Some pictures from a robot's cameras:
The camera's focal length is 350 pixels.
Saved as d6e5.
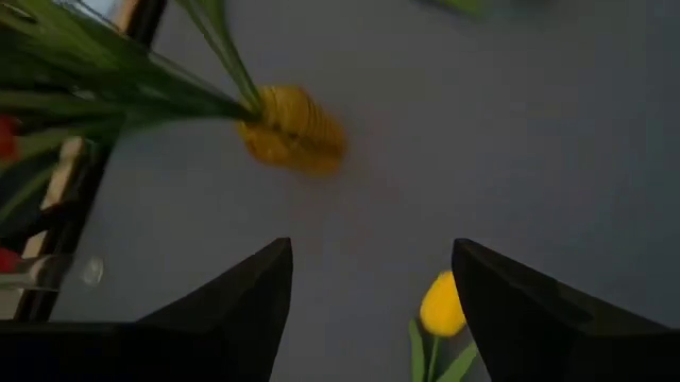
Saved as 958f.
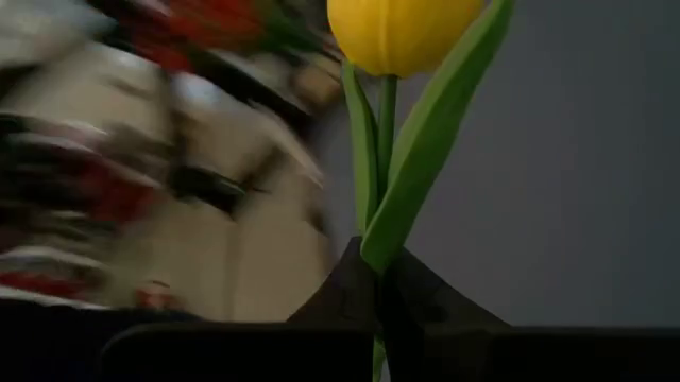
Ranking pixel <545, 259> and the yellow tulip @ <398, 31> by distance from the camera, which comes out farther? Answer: Pixel <545, 259>
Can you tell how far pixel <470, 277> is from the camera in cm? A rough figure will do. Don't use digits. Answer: Twenty-nine centimetres
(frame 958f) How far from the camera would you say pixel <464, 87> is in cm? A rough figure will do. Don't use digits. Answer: Eight centimetres
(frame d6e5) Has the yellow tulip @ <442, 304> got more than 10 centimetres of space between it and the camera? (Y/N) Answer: Y
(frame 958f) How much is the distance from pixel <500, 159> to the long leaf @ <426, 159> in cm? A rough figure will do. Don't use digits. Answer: Twenty-seven centimetres
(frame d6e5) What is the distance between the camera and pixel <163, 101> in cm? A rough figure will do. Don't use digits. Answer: Twenty-three centimetres
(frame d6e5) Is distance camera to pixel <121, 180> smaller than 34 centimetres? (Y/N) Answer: N
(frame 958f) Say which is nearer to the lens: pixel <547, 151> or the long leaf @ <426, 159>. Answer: The long leaf @ <426, 159>
